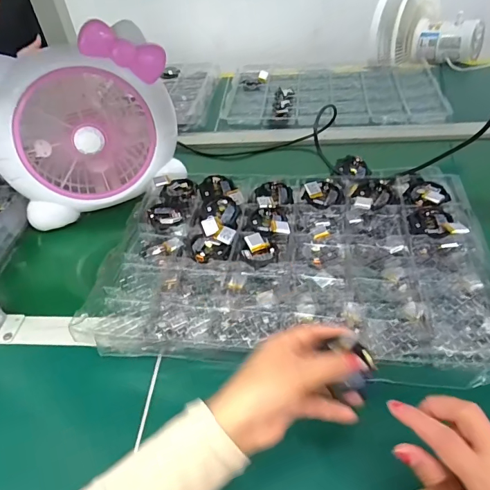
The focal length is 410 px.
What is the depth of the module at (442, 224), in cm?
49.9
